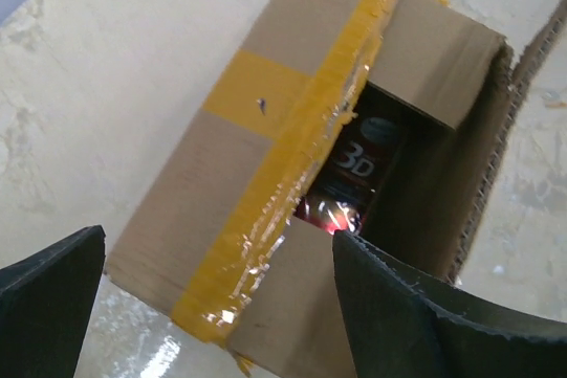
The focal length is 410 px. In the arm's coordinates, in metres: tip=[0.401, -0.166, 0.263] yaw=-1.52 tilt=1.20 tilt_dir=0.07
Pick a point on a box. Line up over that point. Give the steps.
Box: pixel (440, 63)
Going straight down, the gripper lands at: (227, 263)
Offset right in the picture ≈ 0.130 m
Offset up in the picture ≈ 0.121 m
Picture right, in the arm's axes = (cos(yaw), sin(yaw)) = (cos(-1.52), sin(-1.52)) = (0.051, -0.999)
Picture up, in the arm's axes = (-sin(yaw), cos(yaw)) = (0.999, 0.051)
Move = offset right × picture right + offset up × picture up = 0.130 × (0.051, -0.999) + 0.121 × (0.999, 0.051) = (0.128, -0.124) m
New position = tip + move = (0.401, -0.166) + (0.128, -0.124) = (0.529, -0.290) m
Distance to move = √(0.128² + (-0.124)²) = 0.178 m
Lined up before moving (within 0.02 m)? 0.178 ≥ 0.02, so no
